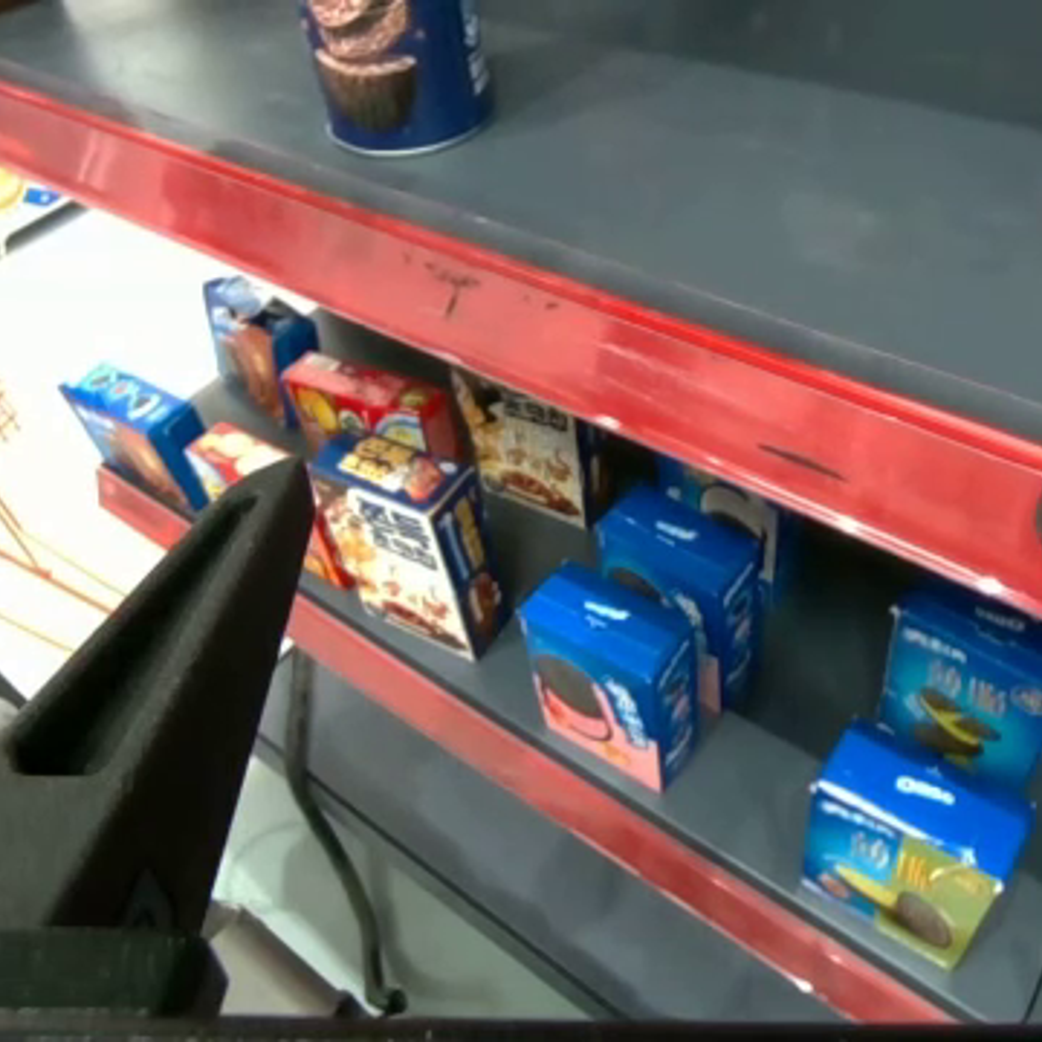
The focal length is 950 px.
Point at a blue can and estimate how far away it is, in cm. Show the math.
Location: (397, 56)
Opposite edges: (319, 76), (487, 76)
Apparent size = 487 - 319 = 168 px
True size ≈ 6.2 cm
Distance = focal length × true size / apparent size = 950 × 6.2 / 168 = 35.1 cm
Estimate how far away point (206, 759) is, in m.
0.09
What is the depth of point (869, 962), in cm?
53.2
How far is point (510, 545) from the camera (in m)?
0.76
